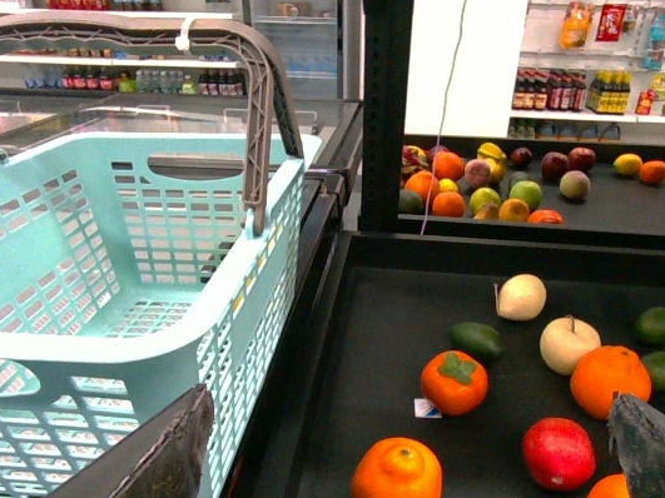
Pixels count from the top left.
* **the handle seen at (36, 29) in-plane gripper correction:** 210 millimetres to the left, 62 millimetres up
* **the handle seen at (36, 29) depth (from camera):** 303 millimetres
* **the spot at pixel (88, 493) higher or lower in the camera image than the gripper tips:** lower
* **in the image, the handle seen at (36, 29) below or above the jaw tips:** above
